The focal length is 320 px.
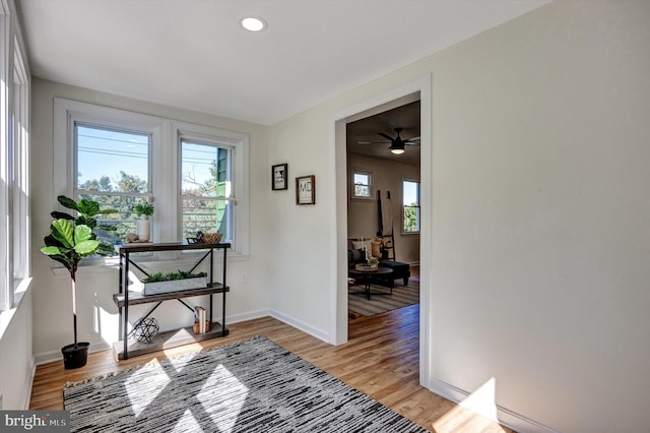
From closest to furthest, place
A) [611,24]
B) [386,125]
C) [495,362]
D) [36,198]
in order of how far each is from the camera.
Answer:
[611,24], [495,362], [36,198], [386,125]

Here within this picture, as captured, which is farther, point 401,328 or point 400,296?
point 400,296

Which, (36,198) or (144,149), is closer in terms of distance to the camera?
(36,198)

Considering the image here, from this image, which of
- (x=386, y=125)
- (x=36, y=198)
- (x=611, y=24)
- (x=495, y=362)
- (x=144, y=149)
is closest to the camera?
(x=611, y=24)

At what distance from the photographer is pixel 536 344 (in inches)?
73.7

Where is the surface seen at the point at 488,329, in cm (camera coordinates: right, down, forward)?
(108, 75, 209)

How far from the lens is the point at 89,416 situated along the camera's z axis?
6.69ft

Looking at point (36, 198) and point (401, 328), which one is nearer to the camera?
point (36, 198)

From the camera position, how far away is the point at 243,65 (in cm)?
260

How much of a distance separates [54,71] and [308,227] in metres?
2.71

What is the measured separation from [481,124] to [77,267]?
348 cm

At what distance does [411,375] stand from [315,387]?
826 mm

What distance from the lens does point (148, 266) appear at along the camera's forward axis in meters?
3.40

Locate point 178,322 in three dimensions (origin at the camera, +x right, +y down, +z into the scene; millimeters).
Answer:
(-1665, 1204, 3580)

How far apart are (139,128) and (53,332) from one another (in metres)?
2.11

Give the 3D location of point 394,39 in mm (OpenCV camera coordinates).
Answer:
(487, -1240, 2209)

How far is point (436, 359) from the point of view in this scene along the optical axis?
7.82ft

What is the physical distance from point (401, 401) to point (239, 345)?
1.72m

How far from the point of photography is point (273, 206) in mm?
4246

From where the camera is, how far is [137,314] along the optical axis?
3.31m

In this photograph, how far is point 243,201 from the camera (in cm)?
410

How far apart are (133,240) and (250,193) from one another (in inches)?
58.7

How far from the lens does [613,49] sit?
1.61 m
